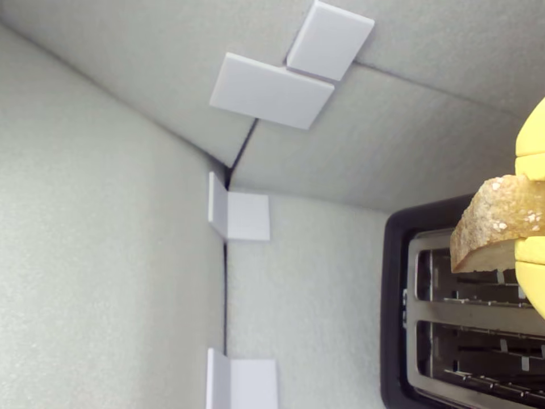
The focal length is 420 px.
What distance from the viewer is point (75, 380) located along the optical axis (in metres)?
0.309

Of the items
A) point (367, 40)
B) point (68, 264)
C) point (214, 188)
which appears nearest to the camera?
point (68, 264)

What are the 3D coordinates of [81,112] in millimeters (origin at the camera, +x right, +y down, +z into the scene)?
(-186, -89, 423)

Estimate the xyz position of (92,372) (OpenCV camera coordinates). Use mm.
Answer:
(-135, 126, 323)

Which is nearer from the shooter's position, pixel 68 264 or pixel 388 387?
pixel 68 264

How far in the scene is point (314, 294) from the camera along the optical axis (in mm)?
581

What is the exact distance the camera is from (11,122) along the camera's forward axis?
35.4 cm

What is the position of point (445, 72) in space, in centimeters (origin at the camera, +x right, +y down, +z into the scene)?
(19.2, -14.5, 46.6)

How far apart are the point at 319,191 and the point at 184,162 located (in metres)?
0.219

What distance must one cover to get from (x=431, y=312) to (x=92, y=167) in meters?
0.370

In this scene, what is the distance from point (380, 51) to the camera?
442 mm

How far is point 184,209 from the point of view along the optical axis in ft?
1.631

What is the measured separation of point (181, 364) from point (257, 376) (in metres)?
0.121

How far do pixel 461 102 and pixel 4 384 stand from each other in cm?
51.5

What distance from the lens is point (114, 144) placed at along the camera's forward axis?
0.441 meters

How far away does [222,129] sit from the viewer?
1.764ft

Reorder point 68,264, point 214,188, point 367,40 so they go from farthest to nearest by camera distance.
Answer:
point 214,188
point 367,40
point 68,264

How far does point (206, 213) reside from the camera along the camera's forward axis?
0.543 meters

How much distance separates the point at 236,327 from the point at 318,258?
16.0 cm

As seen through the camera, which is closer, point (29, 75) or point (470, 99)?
point (29, 75)

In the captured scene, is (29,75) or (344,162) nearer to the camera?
(29,75)

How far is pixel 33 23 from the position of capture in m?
0.400

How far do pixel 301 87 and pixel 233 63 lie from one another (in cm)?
8.0
